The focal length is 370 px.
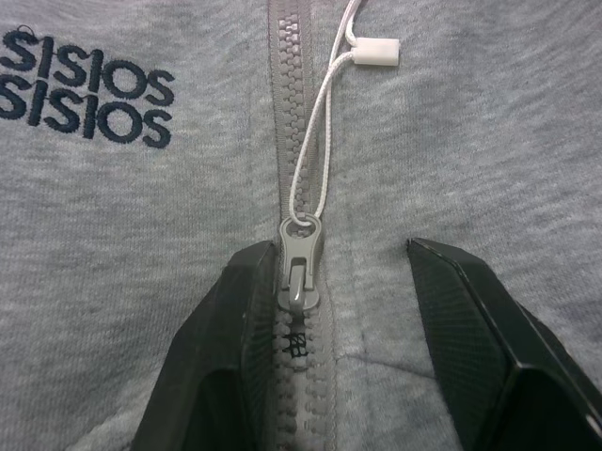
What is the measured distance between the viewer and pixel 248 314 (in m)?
0.071

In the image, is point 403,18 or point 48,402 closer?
point 48,402

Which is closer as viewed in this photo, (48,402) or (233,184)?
(48,402)

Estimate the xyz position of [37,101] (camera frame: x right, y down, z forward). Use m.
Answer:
(-0.068, -0.033, 0.095)

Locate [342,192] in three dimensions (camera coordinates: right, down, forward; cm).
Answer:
(1.3, -1.1, 11.3)

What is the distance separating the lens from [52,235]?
0.094m

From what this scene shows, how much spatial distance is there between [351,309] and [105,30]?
115 mm

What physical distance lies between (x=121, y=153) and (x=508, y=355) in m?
0.108

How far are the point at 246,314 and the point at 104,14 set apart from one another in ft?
0.368

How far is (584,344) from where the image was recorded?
0.090 meters

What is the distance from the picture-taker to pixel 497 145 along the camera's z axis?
0.116 m

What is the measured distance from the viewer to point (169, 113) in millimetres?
116

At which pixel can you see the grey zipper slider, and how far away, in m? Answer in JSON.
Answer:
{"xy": [298, 263], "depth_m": 0.103}

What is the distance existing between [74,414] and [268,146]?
8.4cm

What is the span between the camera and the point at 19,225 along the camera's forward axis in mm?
92

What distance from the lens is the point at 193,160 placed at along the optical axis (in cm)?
11.2

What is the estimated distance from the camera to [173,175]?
0.357ft
